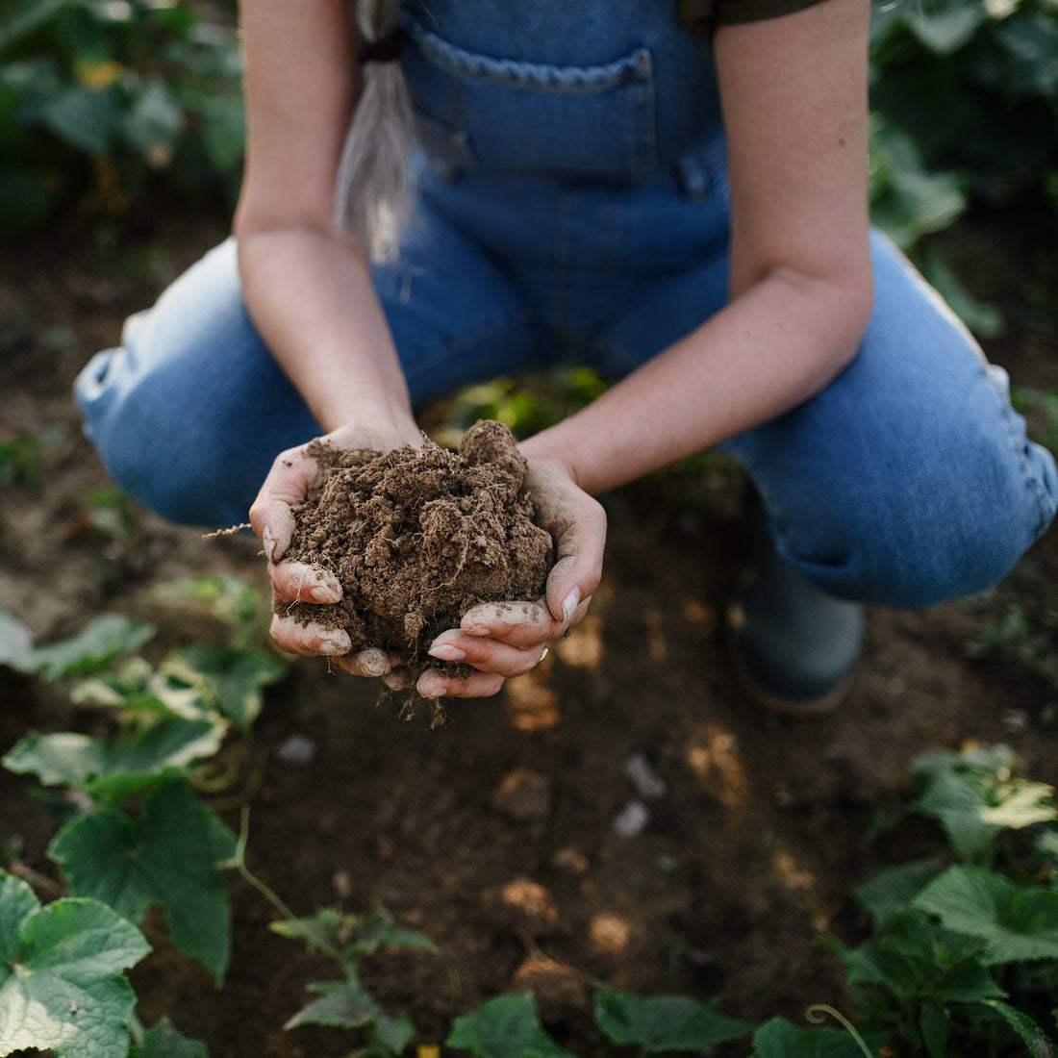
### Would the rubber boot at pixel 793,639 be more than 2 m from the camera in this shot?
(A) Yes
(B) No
B

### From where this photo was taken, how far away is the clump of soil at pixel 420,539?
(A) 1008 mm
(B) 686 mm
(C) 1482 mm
B

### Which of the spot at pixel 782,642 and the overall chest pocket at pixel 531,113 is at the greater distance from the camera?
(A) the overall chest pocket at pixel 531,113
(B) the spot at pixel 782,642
B

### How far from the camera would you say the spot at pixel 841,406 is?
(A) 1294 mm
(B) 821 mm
B

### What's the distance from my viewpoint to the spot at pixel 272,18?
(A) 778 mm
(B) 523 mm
A

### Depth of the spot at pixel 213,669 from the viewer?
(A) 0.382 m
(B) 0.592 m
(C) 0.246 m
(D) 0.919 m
D

